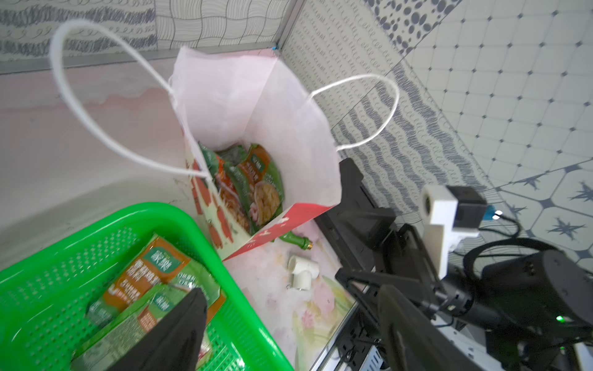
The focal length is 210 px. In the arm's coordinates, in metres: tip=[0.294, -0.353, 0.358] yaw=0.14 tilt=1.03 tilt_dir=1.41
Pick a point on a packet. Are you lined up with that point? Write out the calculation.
Packet: pixel (161, 264)
Where the gripper would land if lowered vertically: (214, 299)
Gap right in the image ≈ -0.078 m
Gap up in the image ≈ 0.041 m
Image right, in the arm's axes = (cos(yaw), sin(yaw)) = (cos(0.14), sin(0.14)) = (0.990, 0.140)
Image up, in the arm's axes = (-sin(yaw), cos(yaw)) = (-0.140, 0.990)
Move = gap right · image right + gap up · image up = -0.078 · (0.990, 0.140) + 0.041 · (-0.140, 0.990) = (-0.083, 0.030) m
Target = tip + move = (0.294, -0.353) + (-0.083, 0.030) = (0.211, -0.323) m
Distance to move = √((-0.083)² + 0.030²) = 0.088 m
Lined up (within 0.02 m)? 0.088 ≥ 0.02, so no
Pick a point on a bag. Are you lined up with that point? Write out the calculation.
Bag: pixel (239, 99)
Where the gripper would land if lowered vertically: (214, 299)
Gap right in the image ≈ -0.021 m, after correcting for the viewing angle (in raw pixels, the point is right of the landing spot)
Gap up in the image ≈ 0.244 m
Image right, in the arm's axes = (cos(yaw), sin(yaw)) = (cos(0.14), sin(0.14)) = (0.990, 0.140)
Image up, in the arm's axes = (-sin(yaw), cos(yaw)) = (-0.140, 0.990)
Move = gap right · image right + gap up · image up = -0.021 · (0.990, 0.140) + 0.244 · (-0.140, 0.990) = (-0.055, 0.239) m
Target = tip + move = (0.294, -0.353) + (-0.055, 0.239) = (0.239, -0.114) m
Distance to move = √((-0.055)² + 0.239²) = 0.245 m
Lined up (within 0.02 m)? 0.245 ≥ 0.02, so no
